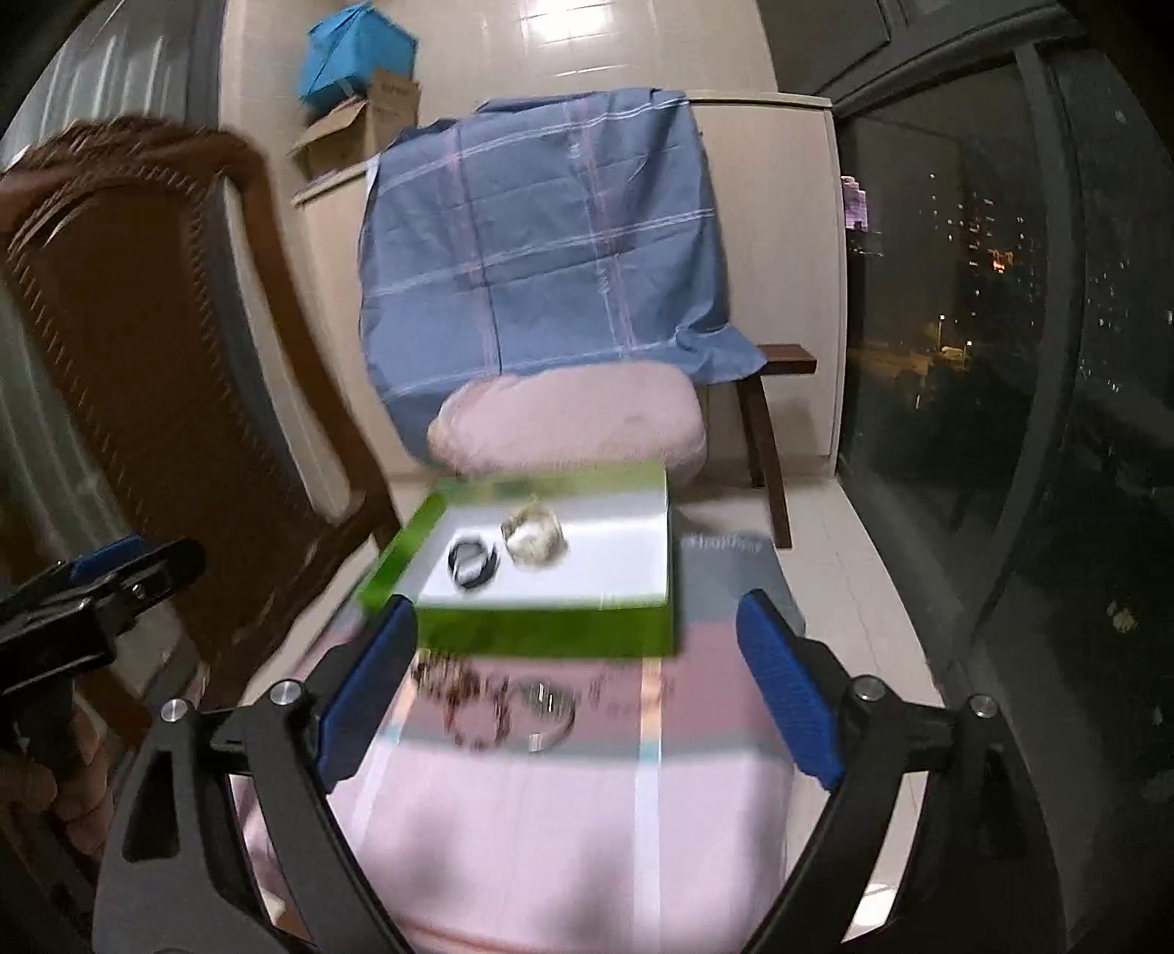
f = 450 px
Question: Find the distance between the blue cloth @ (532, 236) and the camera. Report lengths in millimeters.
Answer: The blue cloth @ (532, 236) sits about 997 millimeters away.

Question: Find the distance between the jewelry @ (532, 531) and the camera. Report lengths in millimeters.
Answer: The jewelry @ (532, 531) sits about 465 millimeters away.

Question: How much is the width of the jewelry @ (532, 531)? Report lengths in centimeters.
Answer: That'd be about 6.6 centimeters.

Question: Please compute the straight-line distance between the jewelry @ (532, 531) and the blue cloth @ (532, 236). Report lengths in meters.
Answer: Best guess: 0.840 meters.

